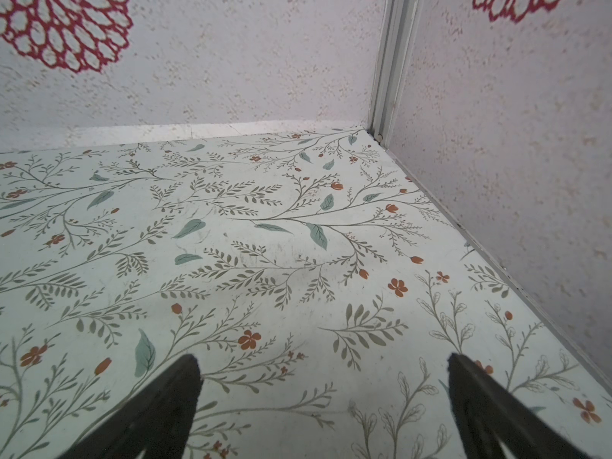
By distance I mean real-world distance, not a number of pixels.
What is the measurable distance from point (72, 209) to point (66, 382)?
190 millimetres

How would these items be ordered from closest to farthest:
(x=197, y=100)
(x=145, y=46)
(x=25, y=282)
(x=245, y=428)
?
(x=245, y=428), (x=25, y=282), (x=145, y=46), (x=197, y=100)

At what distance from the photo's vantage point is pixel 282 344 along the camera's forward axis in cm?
19.3

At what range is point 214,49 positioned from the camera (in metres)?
0.396

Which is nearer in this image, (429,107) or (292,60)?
(429,107)

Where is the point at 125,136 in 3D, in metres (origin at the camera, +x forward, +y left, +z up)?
(0.437, 0.290, 0.141)

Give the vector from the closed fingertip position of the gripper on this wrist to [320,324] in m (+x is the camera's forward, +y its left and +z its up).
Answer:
(0.108, -0.004, -0.021)

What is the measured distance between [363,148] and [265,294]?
0.285 metres

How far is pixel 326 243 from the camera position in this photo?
0.265 metres

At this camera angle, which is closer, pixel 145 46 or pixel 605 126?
pixel 605 126

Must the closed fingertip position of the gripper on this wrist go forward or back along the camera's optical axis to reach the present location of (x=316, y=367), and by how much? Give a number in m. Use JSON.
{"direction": "forward", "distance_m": 0.086}

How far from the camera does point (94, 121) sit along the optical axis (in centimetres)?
42.3

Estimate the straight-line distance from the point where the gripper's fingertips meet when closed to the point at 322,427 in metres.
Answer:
0.089

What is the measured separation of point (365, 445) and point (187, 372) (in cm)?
12.1

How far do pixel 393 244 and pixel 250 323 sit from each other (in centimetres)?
15.8

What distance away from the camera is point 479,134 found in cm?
29.0

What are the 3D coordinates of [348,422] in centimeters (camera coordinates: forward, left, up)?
(16.0, -2.7, -11.2)

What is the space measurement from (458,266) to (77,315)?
0.328 meters

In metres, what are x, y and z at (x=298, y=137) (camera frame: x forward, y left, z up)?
(0.431, 0.010, 0.145)

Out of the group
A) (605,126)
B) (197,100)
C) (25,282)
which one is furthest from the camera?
(197,100)

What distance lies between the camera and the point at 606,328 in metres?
0.197

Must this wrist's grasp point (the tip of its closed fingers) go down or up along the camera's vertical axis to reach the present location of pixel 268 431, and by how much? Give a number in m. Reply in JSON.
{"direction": "down", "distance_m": 0.064}

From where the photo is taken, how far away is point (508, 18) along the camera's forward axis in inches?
9.57

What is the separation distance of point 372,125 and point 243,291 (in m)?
0.417

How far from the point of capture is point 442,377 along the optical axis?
0.582 ft

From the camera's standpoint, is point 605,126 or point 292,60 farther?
point 292,60

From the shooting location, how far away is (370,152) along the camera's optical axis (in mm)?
401
